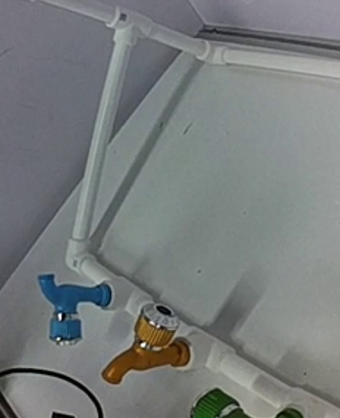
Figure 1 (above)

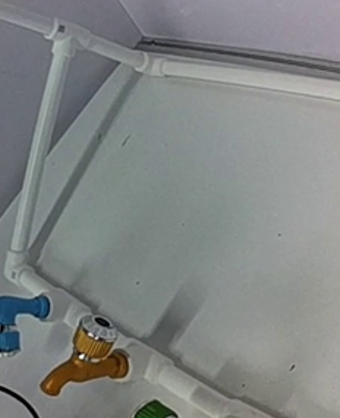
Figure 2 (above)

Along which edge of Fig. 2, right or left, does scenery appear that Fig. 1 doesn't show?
right

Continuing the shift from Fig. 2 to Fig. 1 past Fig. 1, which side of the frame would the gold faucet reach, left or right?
right

